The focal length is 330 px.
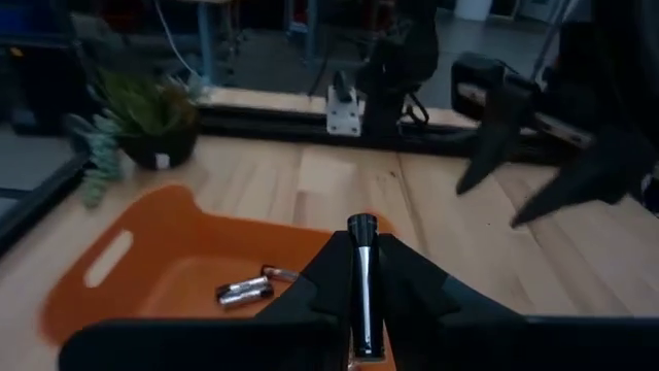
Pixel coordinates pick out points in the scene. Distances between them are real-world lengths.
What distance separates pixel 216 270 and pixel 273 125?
0.269 meters

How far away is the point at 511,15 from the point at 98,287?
4.792 m

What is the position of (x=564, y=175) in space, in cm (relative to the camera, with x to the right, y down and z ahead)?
(13.6, -0.7, 19.3)

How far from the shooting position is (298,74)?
305.6 centimetres

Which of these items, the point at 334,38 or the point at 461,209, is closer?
the point at 461,209

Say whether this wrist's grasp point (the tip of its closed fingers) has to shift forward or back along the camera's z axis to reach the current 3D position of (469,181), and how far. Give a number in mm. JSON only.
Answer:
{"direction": "forward", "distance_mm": 105}

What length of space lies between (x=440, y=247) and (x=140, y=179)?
35.4cm

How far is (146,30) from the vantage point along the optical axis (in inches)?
112.45

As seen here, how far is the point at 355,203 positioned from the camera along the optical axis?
399 mm

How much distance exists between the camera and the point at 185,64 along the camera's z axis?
8.234 feet

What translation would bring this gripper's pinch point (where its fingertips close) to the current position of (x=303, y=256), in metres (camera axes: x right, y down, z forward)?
(-0.036, 0.042, 0.192)

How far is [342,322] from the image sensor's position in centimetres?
5.9

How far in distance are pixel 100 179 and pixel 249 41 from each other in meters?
3.802

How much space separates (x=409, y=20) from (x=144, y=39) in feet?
10.668

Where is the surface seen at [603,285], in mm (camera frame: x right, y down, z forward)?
(274, 98, 332)

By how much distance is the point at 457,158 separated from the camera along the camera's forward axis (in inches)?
20.18

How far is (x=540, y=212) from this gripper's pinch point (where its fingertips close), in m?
0.139

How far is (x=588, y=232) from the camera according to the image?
0.397m

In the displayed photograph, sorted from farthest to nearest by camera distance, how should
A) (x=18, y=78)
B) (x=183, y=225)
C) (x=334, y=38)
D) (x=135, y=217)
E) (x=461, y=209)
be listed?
1. (x=334, y=38)
2. (x=18, y=78)
3. (x=461, y=209)
4. (x=183, y=225)
5. (x=135, y=217)

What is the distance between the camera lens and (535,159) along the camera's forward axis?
1.717 feet

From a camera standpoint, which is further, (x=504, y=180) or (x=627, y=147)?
(x=504, y=180)

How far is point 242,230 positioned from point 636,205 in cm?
52.5

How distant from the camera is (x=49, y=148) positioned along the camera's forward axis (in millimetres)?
1875

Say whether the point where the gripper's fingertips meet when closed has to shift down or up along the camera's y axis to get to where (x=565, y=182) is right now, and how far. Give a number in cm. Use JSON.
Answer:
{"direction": "up", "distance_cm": 2.2}

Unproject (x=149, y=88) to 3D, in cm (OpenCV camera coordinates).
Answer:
(-19.6, -10.8, 35.7)

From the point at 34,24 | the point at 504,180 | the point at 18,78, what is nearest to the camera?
the point at 504,180
